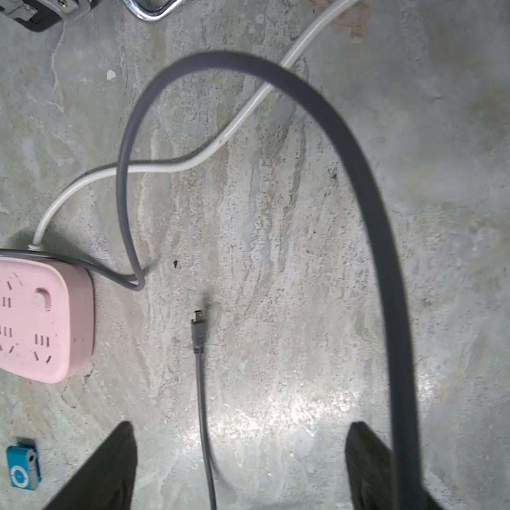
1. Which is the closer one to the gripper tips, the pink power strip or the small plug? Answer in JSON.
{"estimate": "small plug"}
